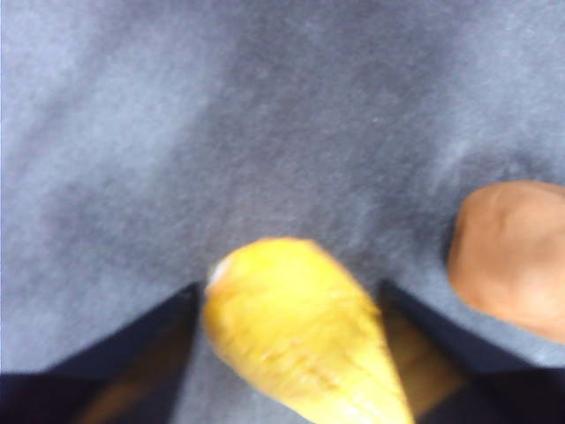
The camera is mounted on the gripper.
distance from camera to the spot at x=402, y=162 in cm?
17.2 centimetres
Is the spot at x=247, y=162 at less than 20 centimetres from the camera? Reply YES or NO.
YES
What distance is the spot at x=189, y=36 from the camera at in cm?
13.8 centimetres
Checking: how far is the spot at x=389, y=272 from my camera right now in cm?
17.4 centimetres
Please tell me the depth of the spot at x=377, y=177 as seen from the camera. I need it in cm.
16.8 centimetres
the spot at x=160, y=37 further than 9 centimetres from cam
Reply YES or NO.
YES
